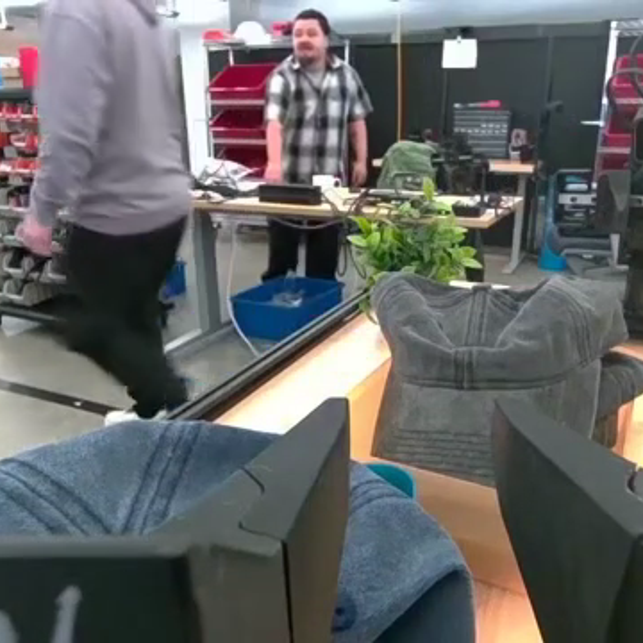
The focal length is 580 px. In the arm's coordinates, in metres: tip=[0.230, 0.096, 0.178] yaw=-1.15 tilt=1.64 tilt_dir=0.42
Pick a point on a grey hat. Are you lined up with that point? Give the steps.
Grey hat: pixel (492, 345)
Spot straight below the gripper: below the image
Error right in the image ≈ 0.075 m
Error up in the image ≈ 0.288 m
Image right, in the arm's axes = (cos(yaw), sin(yaw)) = (cos(-1.15), sin(-1.15)) = (0.408, -0.913)
Image up, in the arm's axes = (-sin(yaw), cos(yaw)) = (0.913, 0.408)
Move = error right × image right + error up × image up = 0.075 × (0.408, -0.913) + 0.288 × (0.913, 0.408) = (0.294, 0.049) m
Target = tip + move = (0.230, 0.096) + (0.294, 0.049) = (0.524, 0.145) m
Length of the move = √(0.294² + 0.049²) = 0.298 m
Lined up (within 0.02 m)? 0.298 ≥ 0.02, so no
